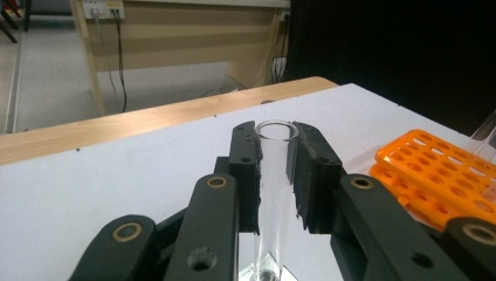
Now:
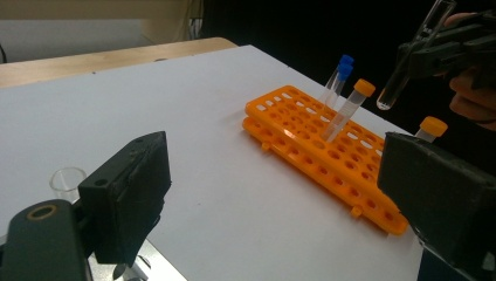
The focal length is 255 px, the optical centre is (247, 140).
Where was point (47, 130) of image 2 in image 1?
[185, 172]
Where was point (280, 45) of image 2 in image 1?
[369, 80]
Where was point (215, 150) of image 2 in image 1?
hidden
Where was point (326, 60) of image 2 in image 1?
[428, 94]
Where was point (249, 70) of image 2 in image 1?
[358, 111]
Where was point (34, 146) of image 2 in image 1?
[177, 188]
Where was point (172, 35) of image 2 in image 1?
[255, 74]
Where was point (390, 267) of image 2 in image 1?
out of view
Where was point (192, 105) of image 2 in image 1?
hidden
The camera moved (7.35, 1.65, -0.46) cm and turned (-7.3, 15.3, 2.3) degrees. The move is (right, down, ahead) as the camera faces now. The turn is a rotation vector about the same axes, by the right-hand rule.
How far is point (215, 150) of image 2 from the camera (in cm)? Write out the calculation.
Match in image 1: hidden, so can't triangulate
Depth ≈ 33.3 cm
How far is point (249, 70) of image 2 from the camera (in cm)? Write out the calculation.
Match in image 1: (358, 111)
Lens distortion: small
Without the rotation = (358, 111) rotated by (7.3, -15.3, -2.3) degrees = (284, 78)
Disparity in x = 284 − 249 = 35 px
Pixels from centre = 284 − 247 = 37 px
Depth = (focal length × move right − pixels from centre × move ahead) ÷ disparity = (255 × 7.35 − 37 × (-0.46)) ÷ 35 = (1874.25 − (-17.02)) ÷ 35 = 1891.27 ÷ 35 = 54.0 cm
